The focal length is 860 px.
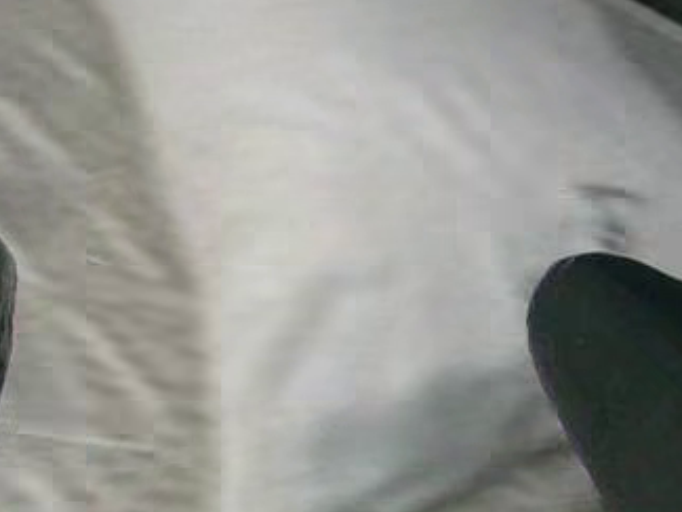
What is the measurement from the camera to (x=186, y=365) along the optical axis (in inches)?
19.64

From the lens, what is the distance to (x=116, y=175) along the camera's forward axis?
0.591 metres

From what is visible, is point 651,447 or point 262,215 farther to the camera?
point 262,215

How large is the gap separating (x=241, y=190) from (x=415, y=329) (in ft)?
0.374

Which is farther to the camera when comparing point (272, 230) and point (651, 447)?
point (272, 230)

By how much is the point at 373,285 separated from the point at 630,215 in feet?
0.483

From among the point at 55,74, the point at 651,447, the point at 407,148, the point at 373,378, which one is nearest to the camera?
the point at 651,447

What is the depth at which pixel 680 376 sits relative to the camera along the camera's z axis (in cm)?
8.1

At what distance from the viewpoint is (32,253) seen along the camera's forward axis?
1.731 ft

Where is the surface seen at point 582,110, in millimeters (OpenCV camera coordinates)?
(131, -81, 491)

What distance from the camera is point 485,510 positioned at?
0.482 metres

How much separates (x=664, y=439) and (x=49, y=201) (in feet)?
1.746

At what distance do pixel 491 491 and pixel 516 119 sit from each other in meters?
0.204

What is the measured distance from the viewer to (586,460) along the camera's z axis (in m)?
0.100

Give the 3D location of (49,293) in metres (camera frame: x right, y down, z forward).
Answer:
(-0.179, 0.023, 0.510)

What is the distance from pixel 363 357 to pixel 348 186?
3.34 inches

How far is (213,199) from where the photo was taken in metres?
0.453

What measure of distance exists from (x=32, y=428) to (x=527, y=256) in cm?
27.2

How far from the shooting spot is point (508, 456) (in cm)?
47.4

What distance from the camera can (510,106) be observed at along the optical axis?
47.2 cm

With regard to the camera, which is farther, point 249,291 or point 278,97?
point 278,97

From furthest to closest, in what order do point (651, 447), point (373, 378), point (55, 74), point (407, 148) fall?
point (55, 74) > point (407, 148) > point (373, 378) > point (651, 447)

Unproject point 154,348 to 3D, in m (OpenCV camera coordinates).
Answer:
(-0.110, 0.055, 0.502)
